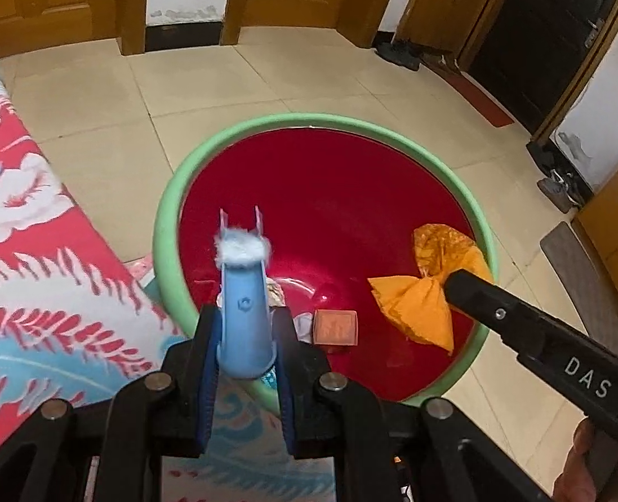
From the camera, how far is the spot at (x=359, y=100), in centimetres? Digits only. 140.2
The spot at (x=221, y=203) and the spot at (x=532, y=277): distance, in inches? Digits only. 52.1
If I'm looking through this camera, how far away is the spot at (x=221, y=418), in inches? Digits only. 4.7
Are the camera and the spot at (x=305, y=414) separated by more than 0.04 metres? Yes
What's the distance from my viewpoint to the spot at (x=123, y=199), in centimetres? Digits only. 78.3
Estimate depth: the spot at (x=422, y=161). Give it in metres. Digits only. 0.285
